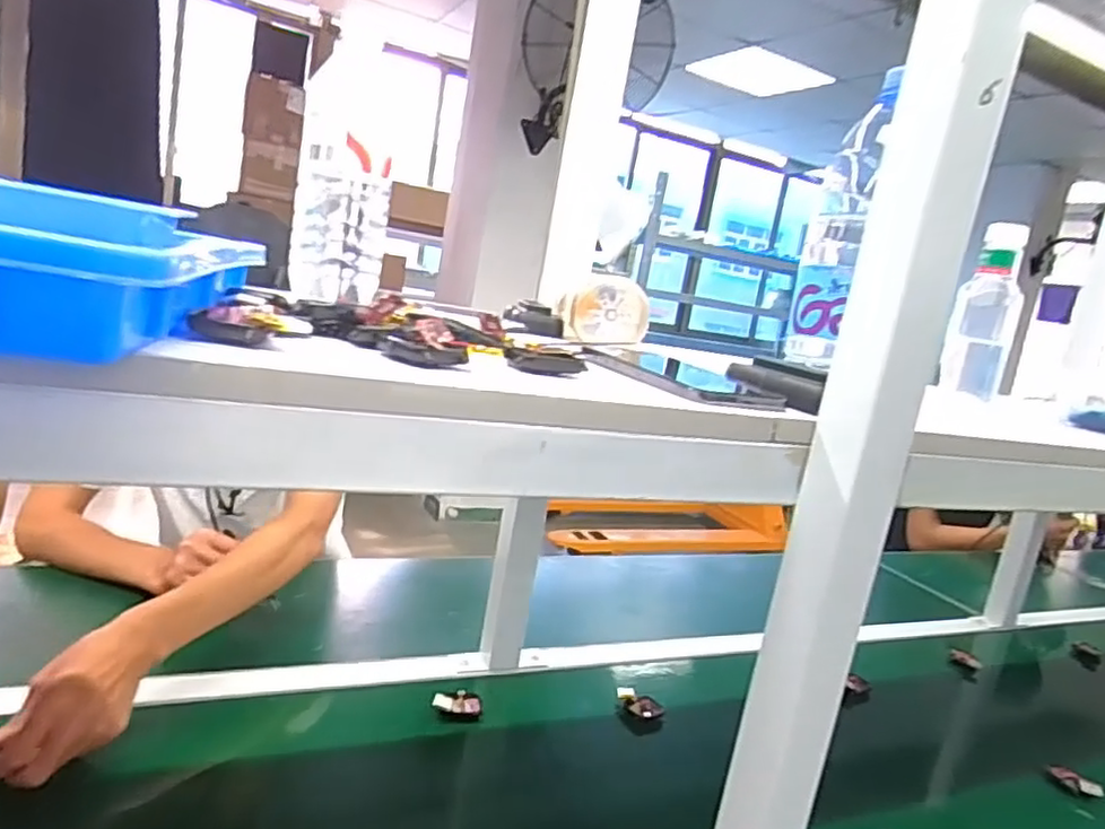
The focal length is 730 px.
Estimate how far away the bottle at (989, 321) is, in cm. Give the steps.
Edges: (1009, 222), (965, 394)
Real span ~ 20.5 cm
Span in pixels = sqrt((1009 - 965)**2 + (394 - 222)**2) = 178 px
Distance = focal length * real span / span in pixels = 730 * 20.5 / 178 = 84.1 cm
